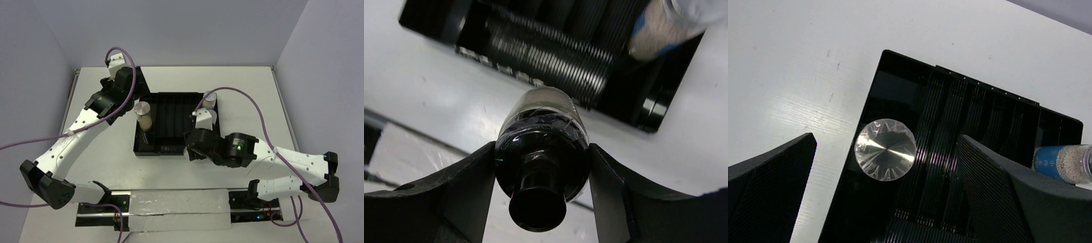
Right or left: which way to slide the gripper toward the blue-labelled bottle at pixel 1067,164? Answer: Right.
